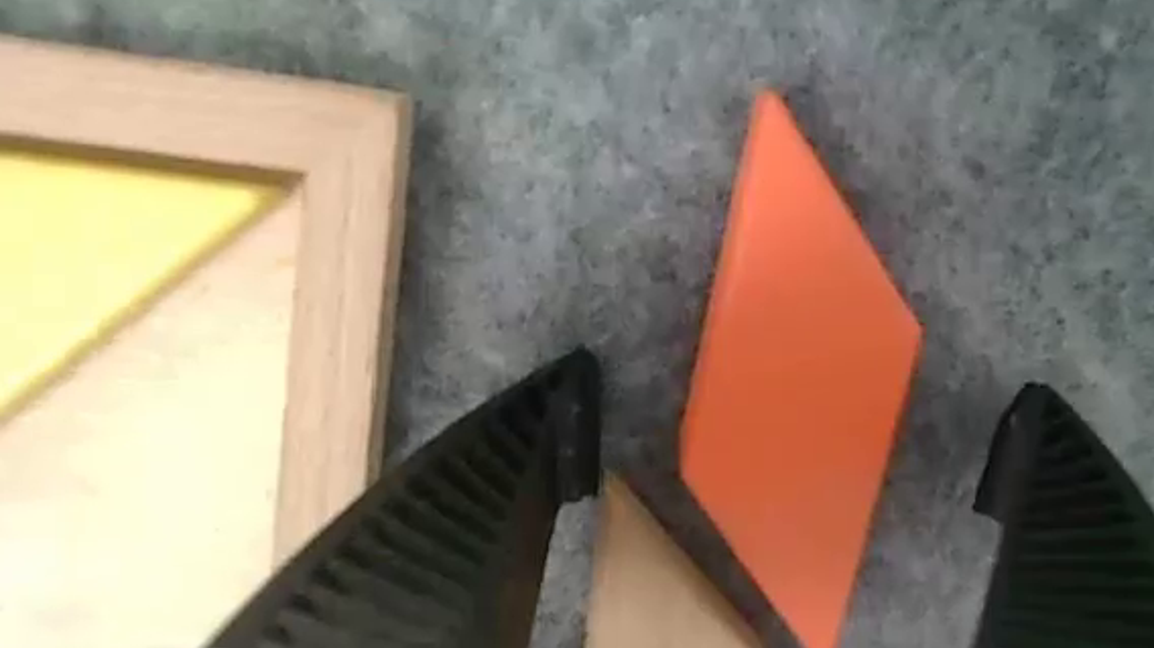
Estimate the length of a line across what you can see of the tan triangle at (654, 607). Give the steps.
True span ≈ 1.9 cm
Edge pixels: (591, 601), (738, 617)
Span in the image = √((738 - 591)² + (617 - 601)²) = 148 px
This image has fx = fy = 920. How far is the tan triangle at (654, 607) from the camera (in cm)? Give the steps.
Depth = focal length × true span / span in the image = 920 × 1.9 / 148 = 11.8 cm
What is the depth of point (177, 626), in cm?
11.4
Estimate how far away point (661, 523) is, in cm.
12.0
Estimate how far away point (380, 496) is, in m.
0.093
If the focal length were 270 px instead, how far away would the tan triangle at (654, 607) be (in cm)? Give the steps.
Depth = focal length × true span / span in the image = 270 × 1.9 / 148 = 3.5 cm
